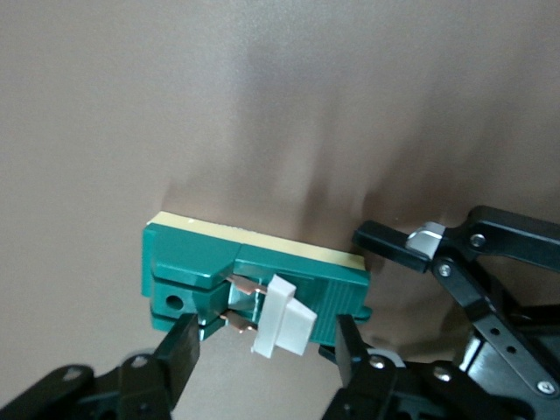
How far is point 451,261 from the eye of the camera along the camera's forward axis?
140 mm

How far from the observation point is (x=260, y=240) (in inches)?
7.25

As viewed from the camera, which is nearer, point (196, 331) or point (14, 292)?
point (196, 331)

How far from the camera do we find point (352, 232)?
184 millimetres

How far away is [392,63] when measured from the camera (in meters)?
0.152

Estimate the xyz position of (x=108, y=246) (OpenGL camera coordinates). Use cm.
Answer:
(-10.7, -2.1, -20.7)

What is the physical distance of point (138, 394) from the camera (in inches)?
3.79

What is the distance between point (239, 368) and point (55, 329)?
0.134m

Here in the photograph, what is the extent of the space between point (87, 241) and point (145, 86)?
10.4 cm

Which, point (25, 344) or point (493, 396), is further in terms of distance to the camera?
point (25, 344)

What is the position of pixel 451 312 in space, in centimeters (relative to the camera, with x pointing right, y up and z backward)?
(9.8, -5.9, -19.5)

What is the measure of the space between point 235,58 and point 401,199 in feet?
0.352

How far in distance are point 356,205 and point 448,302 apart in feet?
0.264

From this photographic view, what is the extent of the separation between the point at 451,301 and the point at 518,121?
0.332ft

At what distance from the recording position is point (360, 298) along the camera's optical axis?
6.64 inches

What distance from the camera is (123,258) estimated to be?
0.208 m

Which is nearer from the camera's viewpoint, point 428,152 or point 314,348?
point 428,152

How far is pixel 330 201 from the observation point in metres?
0.179

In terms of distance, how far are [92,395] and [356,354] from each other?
0.288ft

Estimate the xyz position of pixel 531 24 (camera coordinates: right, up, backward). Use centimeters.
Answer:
(10.4, 7.8, -14.1)

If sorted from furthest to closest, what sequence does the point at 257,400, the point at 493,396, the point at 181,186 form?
the point at 257,400
the point at 181,186
the point at 493,396

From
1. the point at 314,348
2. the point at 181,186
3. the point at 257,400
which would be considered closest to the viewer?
the point at 181,186

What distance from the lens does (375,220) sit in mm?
180
